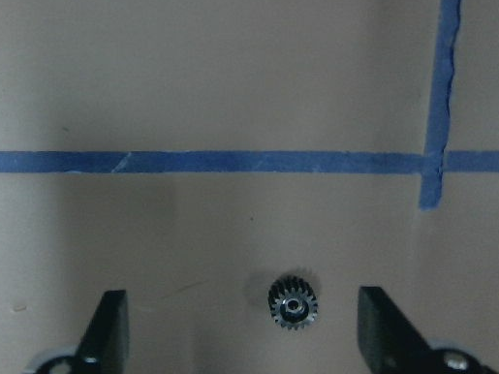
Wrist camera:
Measured sideways from the fingers, the position of the bearing gear is 24 mm to the right.
The bearing gear is at a depth of 192 mm.
